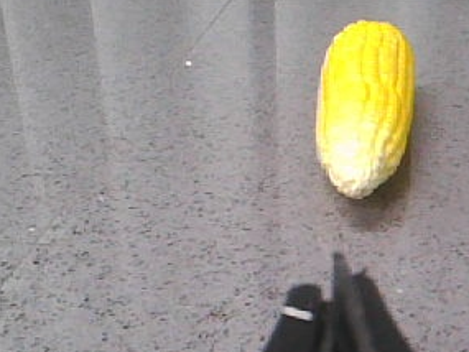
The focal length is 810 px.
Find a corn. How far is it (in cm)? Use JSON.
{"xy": [366, 106], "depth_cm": 36.8}
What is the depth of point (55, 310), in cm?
29.0
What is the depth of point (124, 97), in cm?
49.6
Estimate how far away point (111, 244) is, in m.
0.33
